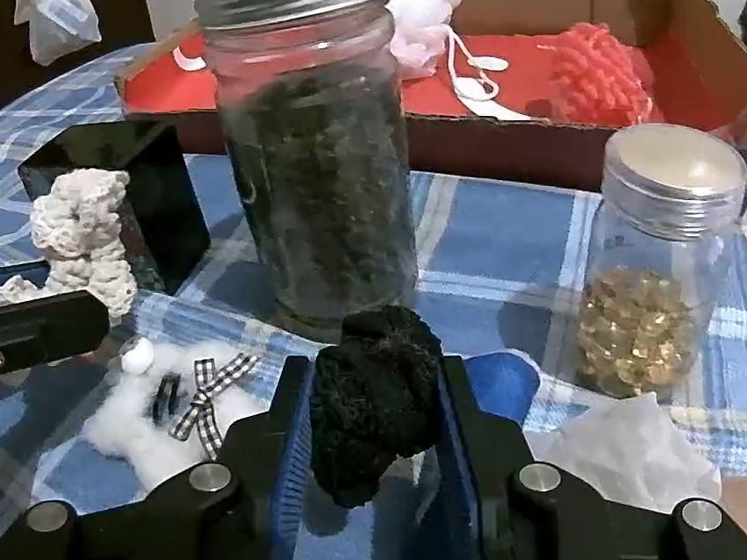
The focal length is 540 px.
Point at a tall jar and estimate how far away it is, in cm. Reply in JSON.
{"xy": [312, 140], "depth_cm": 14.6}
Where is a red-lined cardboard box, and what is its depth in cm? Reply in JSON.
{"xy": [707, 25], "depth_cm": 26.3}
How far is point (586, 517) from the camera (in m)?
0.07
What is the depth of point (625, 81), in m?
0.25
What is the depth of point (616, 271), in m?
0.14
